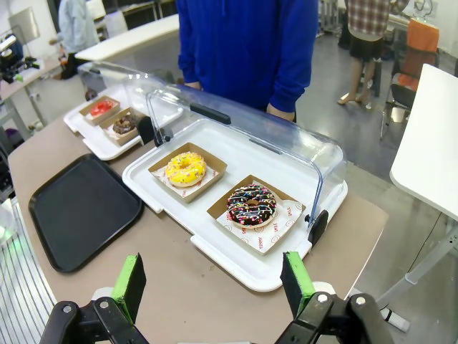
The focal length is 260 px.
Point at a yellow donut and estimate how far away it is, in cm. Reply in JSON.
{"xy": [184, 170], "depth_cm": 56.9}
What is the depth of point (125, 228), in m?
0.52
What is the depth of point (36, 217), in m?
0.56
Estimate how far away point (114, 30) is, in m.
3.37
